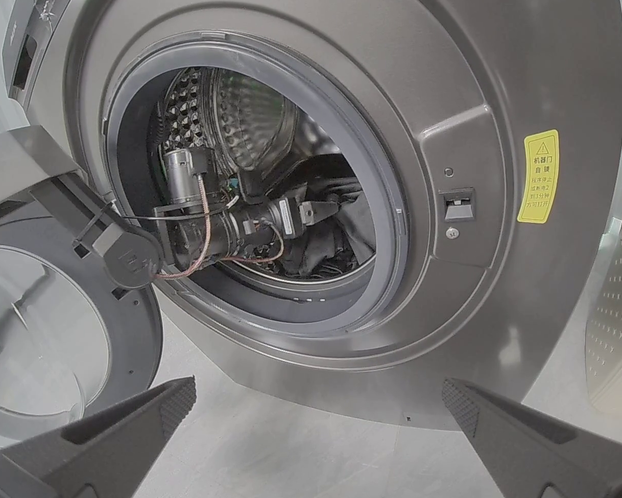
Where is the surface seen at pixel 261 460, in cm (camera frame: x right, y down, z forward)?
(-10.5, 44.2, 46.1)

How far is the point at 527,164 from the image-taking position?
0.362 ft

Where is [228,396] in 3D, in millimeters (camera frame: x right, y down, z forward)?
(-214, 381, 619)

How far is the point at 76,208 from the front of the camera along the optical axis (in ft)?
0.61

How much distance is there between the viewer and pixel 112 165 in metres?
0.24

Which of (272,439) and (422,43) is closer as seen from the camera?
(422,43)

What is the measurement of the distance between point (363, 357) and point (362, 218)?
0.18 m

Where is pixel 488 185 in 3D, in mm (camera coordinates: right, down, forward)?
(99, -36, 130)

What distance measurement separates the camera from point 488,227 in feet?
0.47

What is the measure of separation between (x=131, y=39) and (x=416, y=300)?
306 millimetres

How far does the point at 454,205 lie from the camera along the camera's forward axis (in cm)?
14.8

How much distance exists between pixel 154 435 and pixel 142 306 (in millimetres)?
333

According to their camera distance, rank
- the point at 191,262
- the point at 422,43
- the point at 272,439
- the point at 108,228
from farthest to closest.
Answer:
the point at 272,439, the point at 191,262, the point at 108,228, the point at 422,43

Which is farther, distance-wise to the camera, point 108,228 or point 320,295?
point 320,295

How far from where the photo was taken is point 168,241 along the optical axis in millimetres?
247

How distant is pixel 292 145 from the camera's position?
0.47 metres

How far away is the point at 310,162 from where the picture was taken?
0.47 metres

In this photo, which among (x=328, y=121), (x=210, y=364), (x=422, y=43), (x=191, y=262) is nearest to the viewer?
(x=422, y=43)

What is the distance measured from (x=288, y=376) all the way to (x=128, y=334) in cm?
26.8

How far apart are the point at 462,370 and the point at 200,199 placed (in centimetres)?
32.6

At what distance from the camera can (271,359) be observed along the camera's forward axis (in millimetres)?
407

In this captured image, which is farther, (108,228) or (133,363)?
(133,363)
